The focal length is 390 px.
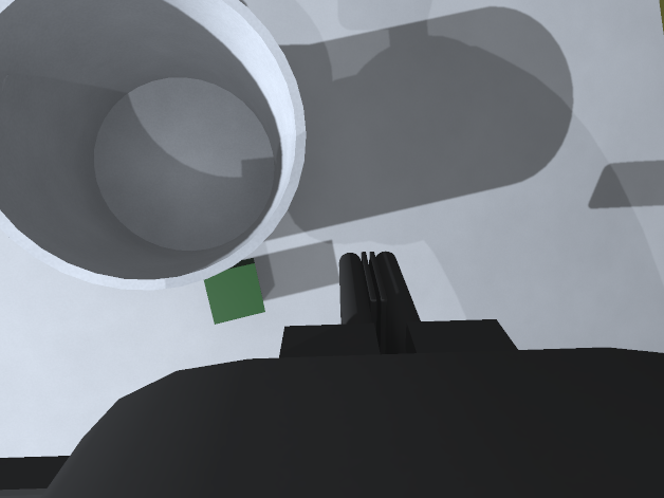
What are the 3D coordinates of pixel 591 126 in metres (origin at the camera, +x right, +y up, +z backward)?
(0.164, 0.078, -0.247)

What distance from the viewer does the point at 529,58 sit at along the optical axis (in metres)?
0.23

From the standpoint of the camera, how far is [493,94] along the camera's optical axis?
9.06 inches

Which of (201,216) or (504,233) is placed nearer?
(201,216)

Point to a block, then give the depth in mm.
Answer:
(235, 292), 184 mm

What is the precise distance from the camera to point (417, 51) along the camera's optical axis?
21.8 cm

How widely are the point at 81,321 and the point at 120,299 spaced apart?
2.0 centimetres

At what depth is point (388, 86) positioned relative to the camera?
0.22 m

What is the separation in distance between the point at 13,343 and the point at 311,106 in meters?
0.19

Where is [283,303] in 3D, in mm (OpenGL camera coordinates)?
(-26, -30, -214)

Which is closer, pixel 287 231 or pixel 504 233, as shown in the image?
pixel 287 231

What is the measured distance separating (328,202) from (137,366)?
13.0cm

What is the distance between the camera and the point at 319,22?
20.5 centimetres

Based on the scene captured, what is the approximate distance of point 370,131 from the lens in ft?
0.71

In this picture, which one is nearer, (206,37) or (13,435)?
(206,37)

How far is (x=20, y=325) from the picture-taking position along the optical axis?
0.615 feet

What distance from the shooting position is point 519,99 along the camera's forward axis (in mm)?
234

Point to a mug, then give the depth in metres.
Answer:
(141, 134), 0.188 metres

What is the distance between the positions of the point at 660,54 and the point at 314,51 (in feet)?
0.75
